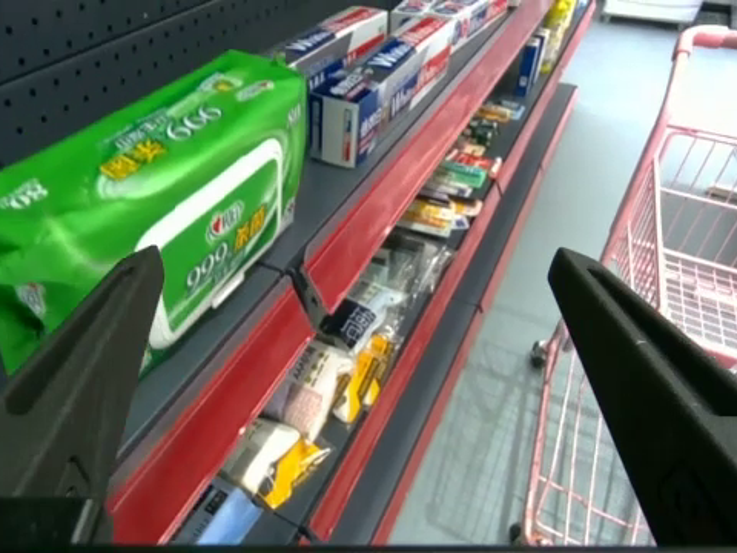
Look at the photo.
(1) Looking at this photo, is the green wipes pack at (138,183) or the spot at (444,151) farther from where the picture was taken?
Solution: spot at (444,151)
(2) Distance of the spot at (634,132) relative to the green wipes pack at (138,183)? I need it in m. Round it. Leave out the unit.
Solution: 2.68
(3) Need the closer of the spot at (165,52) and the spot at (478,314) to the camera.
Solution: spot at (165,52)
